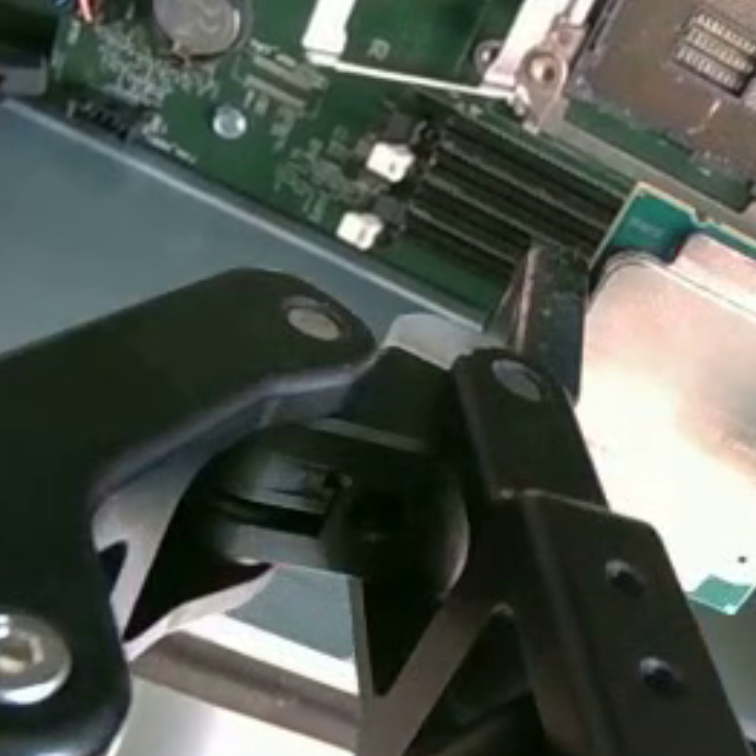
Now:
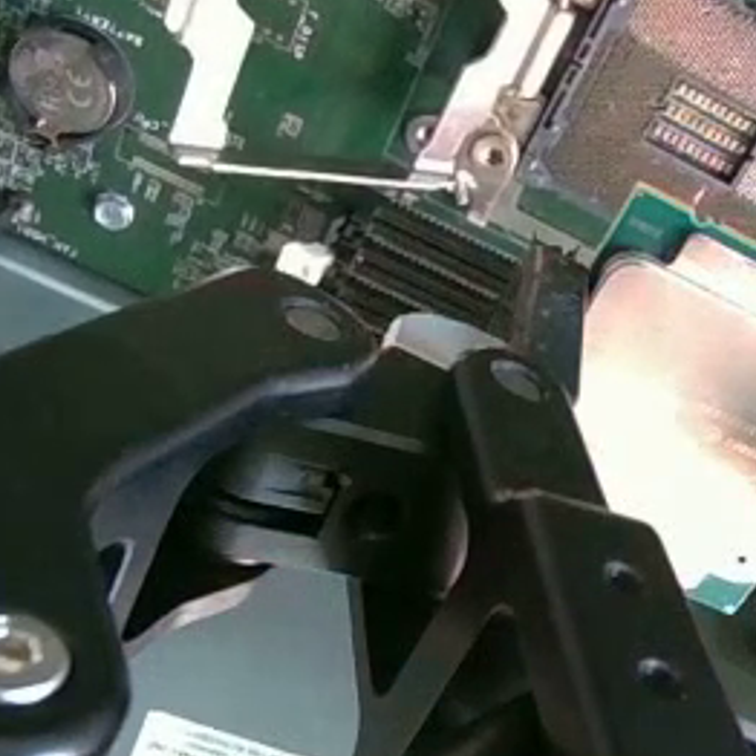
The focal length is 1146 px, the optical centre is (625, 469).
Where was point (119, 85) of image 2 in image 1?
[241, 13]
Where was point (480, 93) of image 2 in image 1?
[537, 20]
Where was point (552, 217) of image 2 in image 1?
[594, 127]
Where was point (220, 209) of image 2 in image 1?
[317, 121]
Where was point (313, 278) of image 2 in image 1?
[397, 174]
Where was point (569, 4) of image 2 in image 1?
out of view
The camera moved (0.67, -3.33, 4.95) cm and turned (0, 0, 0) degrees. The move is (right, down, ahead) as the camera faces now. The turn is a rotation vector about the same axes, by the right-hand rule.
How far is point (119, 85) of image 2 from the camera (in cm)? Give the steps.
Same point in image 1: (241, 13)
Lens distortion: small
Without the rotation = (241, 13) rotated by (0, 0, 0) degrees = (241, 13)
Disparity in x = 241 - 119 = 122 px
Pixels from centre = 241 - 625 = -384 px
Depth = (focal length * move right - pixels from centre * move ahead) / disparity = (1146 * 0.67 - (-384) * 4.95) / 122 = (767.82 - (-1900.8)) / 122 = 2668.62 / 122 = 21.9 cm
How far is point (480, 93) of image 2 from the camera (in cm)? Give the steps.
Same point in image 1: (537, 20)
Lens distortion: small
Without the rotation = (537, 20) rotated by (0, 0, 0) degrees = (537, 20)
Disparity in y = 20 - 93 = -73 px
Pixels from centre = 20 - 469 = -449 px
Depth = (focal length * move down - pixels from centre * move ahead) / disparity = (1146 * (-3.33) - (-449) * 4.95) / (-73) = (-3816.18 - (-2222.55)) / (-73) = -1593.63 / (-73) = 21.8 cm
